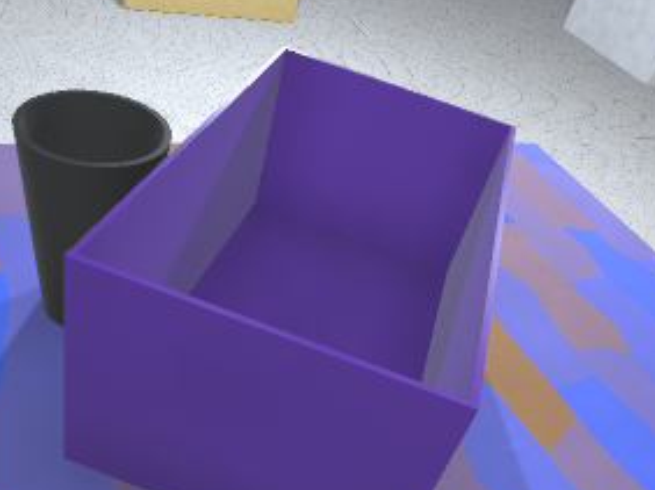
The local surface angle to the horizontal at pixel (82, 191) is 84°.
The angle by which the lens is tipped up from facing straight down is 55°.
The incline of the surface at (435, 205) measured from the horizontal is 90°.
